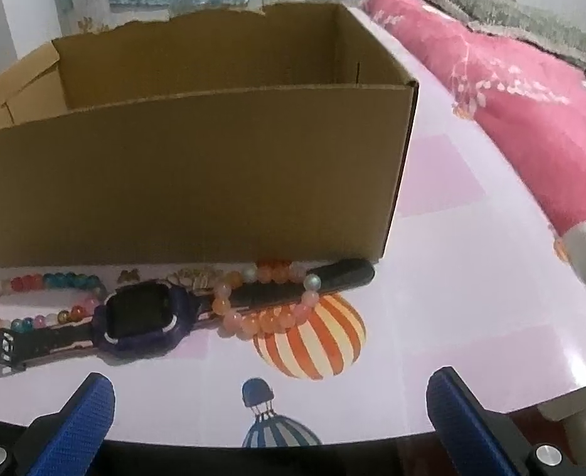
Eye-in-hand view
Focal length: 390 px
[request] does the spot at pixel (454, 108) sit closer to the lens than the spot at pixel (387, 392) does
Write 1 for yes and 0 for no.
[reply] 0
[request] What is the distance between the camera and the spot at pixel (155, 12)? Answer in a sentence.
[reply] From the lens, the spot at pixel (155, 12) is about 1735 millimetres away.
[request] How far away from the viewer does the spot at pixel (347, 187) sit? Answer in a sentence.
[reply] The camera is separated from the spot at pixel (347, 187) by 196 millimetres.
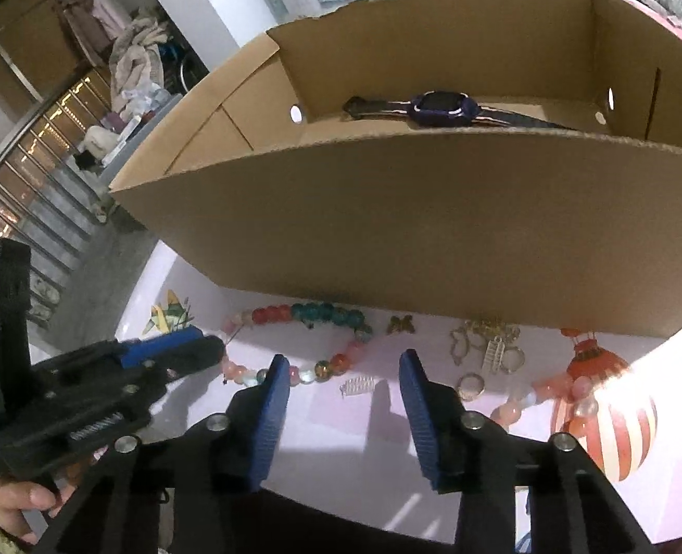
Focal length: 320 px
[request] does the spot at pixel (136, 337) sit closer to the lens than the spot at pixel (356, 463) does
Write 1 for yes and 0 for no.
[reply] 0
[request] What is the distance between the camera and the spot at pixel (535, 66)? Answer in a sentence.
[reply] From the lens, the spot at pixel (535, 66) is about 200 millimetres away.
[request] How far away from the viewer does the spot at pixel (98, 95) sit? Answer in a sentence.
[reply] The camera is separated from the spot at pixel (98, 95) by 1597 millimetres.
